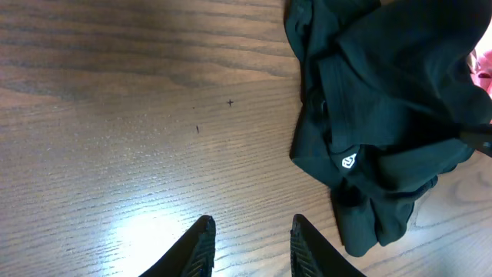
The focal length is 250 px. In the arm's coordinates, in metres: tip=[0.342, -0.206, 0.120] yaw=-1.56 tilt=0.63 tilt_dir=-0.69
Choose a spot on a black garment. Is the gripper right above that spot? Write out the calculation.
Black garment: pixel (392, 95)
Spot straight below the gripper: (182, 179)
Offset right in the image ~ 0.169 m
Offset up in the image ~ 0.075 m
Image right, in the arm's axes = (cos(yaw), sin(yaw)) = (cos(-1.56), sin(-1.56)) = (0.011, -1.000)
Image up, in the arm's axes = (-sin(yaw), cos(yaw)) = (1.000, 0.011)
Move = offset right * image right + offset up * image up = 0.169 * (0.011, -1.000) + 0.075 * (1.000, 0.011) = (0.077, -0.168) m
Goal = tip + move = (0.342, -0.206) + (0.077, -0.168) = (0.419, -0.374) m
Distance to move = sqrt(0.077**2 + (-0.168)**2) = 0.185 m
Lined up (within 0.02 m)? 0.185 >= 0.02, so no
